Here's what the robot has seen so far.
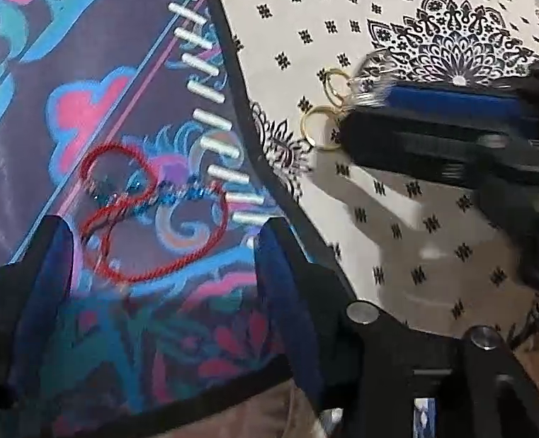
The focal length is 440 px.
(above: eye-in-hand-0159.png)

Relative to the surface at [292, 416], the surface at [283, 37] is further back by 2.0 inches.
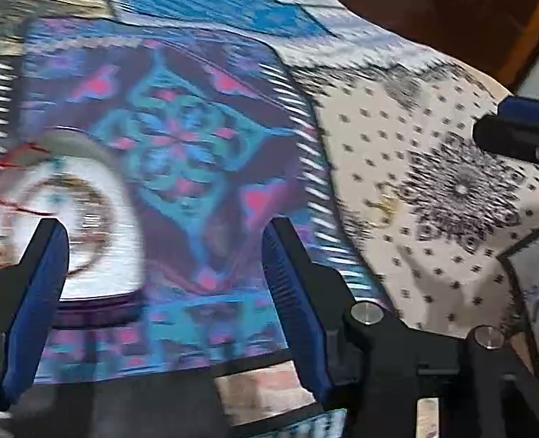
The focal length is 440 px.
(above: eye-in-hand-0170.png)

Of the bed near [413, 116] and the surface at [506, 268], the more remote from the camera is the bed near [413, 116].
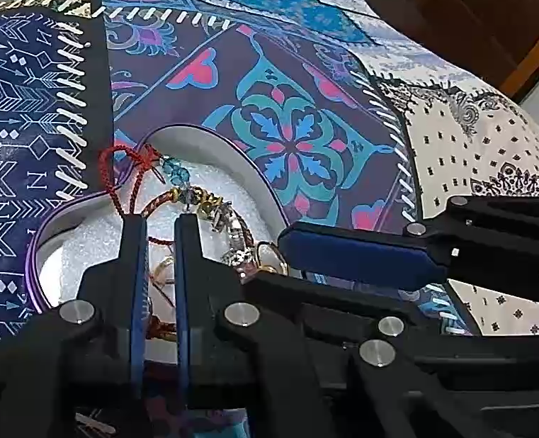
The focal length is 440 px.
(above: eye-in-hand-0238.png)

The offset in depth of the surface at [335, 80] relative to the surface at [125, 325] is 7.8 inches.
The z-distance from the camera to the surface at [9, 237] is 5.6 inches.
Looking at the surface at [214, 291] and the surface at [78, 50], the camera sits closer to the surface at [214, 291].
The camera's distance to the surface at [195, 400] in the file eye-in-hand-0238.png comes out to 3.0 inches.
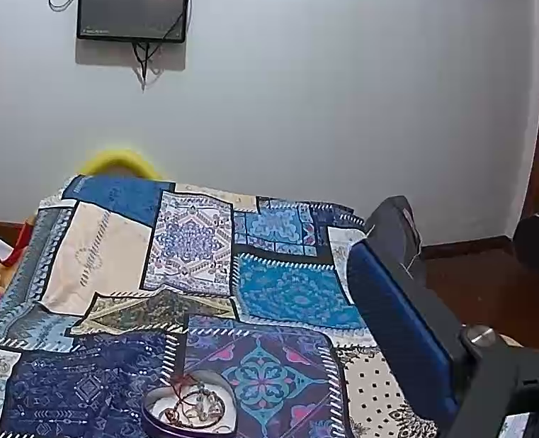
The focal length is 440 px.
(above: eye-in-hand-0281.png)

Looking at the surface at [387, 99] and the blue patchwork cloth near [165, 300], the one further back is the surface at [387, 99].
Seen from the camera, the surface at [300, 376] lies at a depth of 20.3 inches.
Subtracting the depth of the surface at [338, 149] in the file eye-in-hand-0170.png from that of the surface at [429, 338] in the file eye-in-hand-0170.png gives -8.8 inches.
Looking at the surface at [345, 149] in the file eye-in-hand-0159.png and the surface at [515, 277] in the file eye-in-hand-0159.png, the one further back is the surface at [515, 277] in the file eye-in-hand-0159.png.
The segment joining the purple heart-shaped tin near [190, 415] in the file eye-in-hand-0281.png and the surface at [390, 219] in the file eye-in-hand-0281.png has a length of 61.1 inches.
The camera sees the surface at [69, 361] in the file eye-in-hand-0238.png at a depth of 2.8 inches.
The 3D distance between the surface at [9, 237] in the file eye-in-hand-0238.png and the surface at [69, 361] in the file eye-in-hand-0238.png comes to 3.7 inches.
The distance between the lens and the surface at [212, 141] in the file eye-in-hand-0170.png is 10.3 inches.
